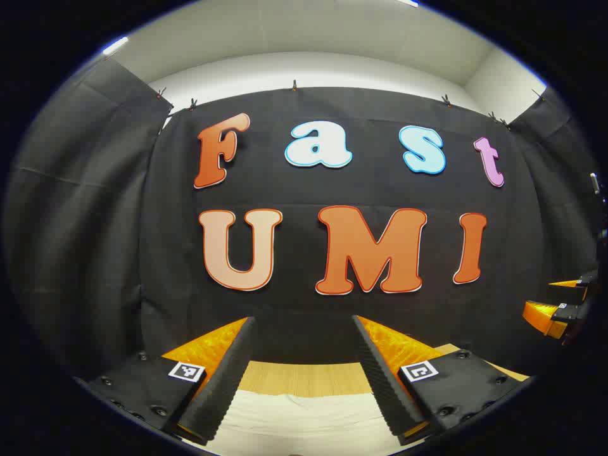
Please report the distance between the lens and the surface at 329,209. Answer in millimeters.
617 millimeters
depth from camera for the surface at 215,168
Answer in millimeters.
716 millimeters
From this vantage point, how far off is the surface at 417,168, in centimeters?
62.2 centimeters
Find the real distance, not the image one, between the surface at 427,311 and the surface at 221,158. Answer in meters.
1.000 meters
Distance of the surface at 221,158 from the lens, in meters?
0.719 meters
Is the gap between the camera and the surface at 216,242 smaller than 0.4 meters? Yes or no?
no
